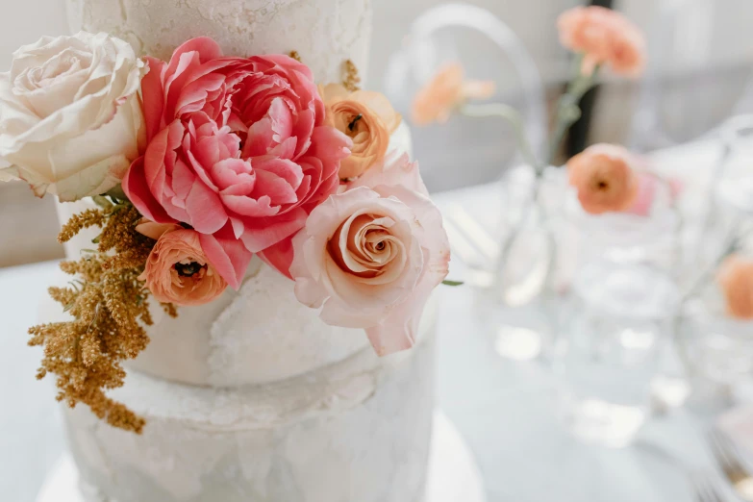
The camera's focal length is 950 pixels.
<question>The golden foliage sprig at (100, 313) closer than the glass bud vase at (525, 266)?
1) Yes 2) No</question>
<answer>1</answer>
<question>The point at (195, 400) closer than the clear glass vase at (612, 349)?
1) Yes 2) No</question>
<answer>1</answer>
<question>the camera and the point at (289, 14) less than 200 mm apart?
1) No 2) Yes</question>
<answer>1</answer>
